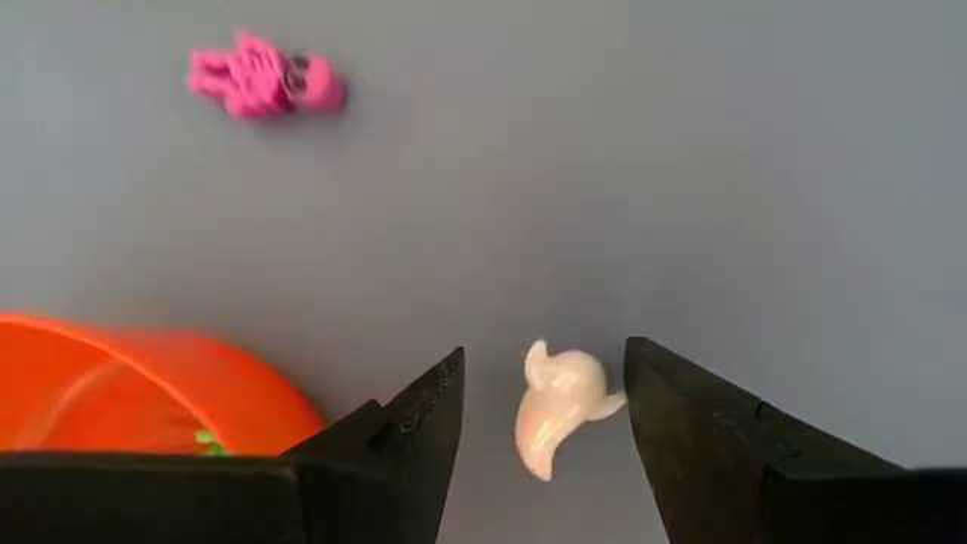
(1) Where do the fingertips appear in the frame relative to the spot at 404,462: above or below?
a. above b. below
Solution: a
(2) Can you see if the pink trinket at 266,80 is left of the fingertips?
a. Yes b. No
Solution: a
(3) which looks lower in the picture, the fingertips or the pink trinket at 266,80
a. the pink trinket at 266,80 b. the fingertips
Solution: b
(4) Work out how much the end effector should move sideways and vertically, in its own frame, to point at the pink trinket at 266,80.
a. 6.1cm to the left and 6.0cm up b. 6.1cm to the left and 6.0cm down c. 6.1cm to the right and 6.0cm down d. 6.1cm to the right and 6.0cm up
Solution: a
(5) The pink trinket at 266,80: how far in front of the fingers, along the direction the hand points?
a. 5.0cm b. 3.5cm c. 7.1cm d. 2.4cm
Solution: d
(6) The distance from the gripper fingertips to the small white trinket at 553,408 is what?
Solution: 1.1cm
